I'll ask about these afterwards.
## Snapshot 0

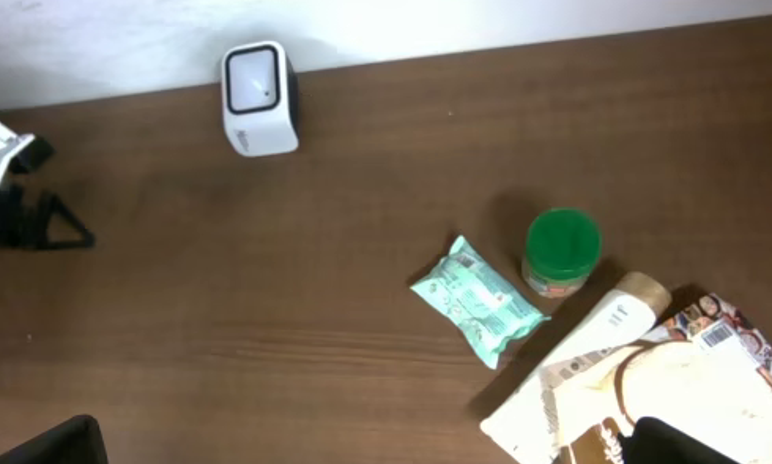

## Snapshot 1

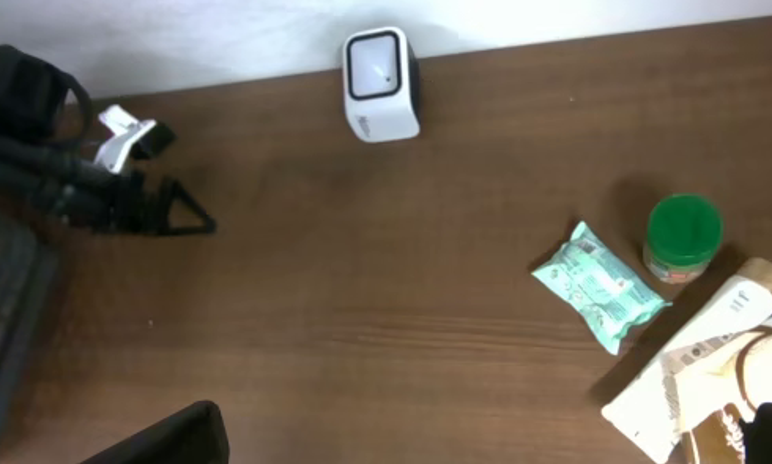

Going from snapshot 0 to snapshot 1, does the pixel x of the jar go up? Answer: Yes.
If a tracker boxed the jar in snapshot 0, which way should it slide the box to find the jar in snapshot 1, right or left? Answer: Right.
